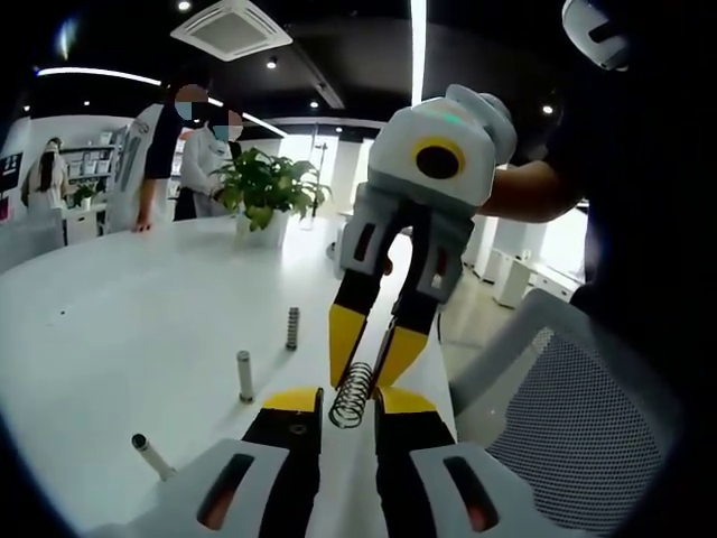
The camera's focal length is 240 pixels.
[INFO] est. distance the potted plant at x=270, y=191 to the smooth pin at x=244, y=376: 60.7 centimeters
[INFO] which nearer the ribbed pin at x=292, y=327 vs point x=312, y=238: The ribbed pin at x=292, y=327
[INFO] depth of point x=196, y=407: 16.0 centimeters
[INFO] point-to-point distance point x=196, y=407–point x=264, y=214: 60.4 centimeters
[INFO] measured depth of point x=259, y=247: 72.4 centimeters
